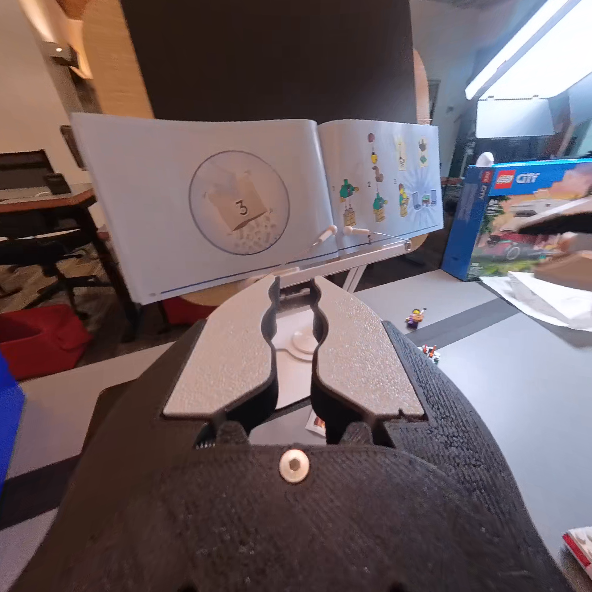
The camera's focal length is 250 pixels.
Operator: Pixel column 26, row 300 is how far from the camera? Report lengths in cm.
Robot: ~209.7 centimetres.
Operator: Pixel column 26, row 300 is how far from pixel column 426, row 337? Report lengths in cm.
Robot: ~301.5 centimetres.
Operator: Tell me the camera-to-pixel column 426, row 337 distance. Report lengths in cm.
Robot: ~39.0 centimetres.
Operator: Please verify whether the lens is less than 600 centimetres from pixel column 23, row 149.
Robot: Yes.
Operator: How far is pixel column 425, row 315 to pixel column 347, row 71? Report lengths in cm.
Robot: ~37.0 centimetres.
